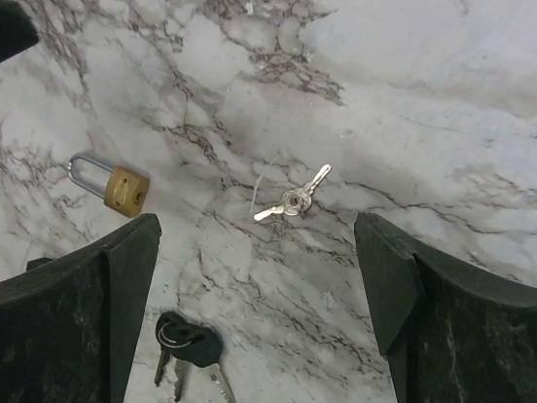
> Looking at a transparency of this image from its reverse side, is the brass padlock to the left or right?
Right
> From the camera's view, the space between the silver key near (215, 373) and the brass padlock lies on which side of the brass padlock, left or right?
Right
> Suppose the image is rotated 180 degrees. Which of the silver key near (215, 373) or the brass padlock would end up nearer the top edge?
The silver key
